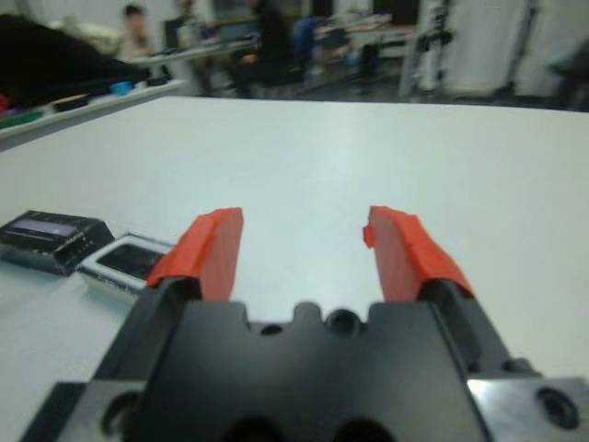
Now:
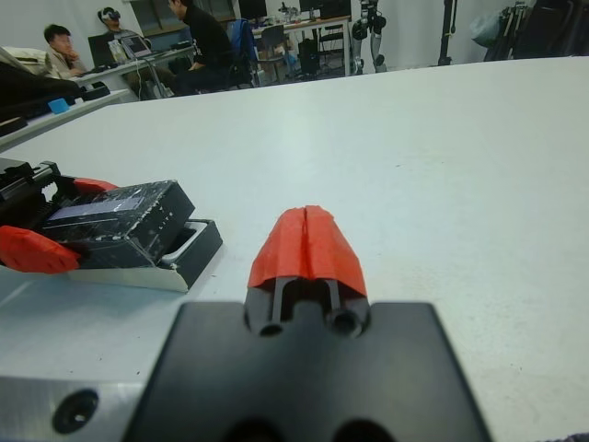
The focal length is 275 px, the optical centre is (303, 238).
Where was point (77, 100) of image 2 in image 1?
[140, 84]
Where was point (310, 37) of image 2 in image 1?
[371, 43]
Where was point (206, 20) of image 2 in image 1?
[272, 17]
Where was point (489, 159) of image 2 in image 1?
[519, 236]
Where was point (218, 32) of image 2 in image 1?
[282, 30]
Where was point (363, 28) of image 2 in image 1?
[426, 41]
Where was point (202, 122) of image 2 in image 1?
[244, 131]
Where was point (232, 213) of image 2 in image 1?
[247, 244]
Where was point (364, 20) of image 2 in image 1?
[429, 34]
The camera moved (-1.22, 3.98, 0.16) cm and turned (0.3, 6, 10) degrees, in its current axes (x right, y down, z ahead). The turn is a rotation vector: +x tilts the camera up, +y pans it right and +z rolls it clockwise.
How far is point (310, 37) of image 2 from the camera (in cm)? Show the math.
Same point in image 1: (371, 43)
Lens distortion: small
Corrected for the turn = (371, 43) rotated by (-0.3, -6, -10) degrees = (307, 42)
Shift in y = 42 - 37 = 5 px, too small to triangulate
Estimated depth ≈ 307.6 cm
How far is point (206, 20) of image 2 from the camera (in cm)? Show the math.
Same point in image 1: (272, 17)
Lens distortion: small
Corrected for the turn = (272, 17) rotated by (-0.3, -6, -10) degrees = (204, 25)
Shift in y = 25 - 20 = 5 px, too small to triangulate
Estimated depth ≈ 200.6 cm
